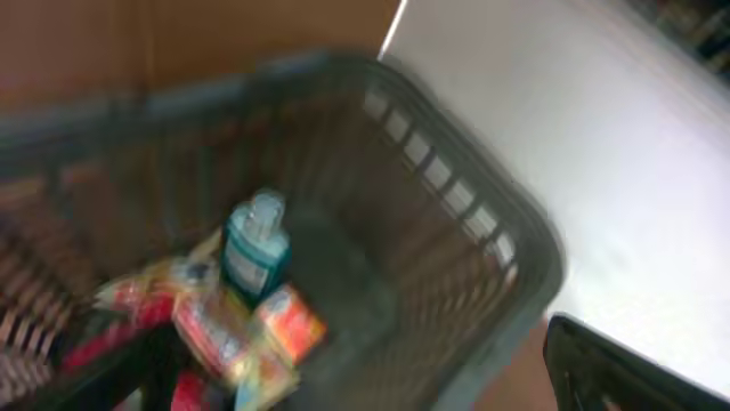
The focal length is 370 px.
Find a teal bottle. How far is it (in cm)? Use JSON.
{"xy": [253, 248], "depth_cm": 35.6}
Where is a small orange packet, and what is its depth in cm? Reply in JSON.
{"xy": [294, 323], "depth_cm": 43.0}
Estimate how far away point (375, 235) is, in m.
0.495
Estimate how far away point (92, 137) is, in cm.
24.8
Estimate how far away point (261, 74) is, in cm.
32.6
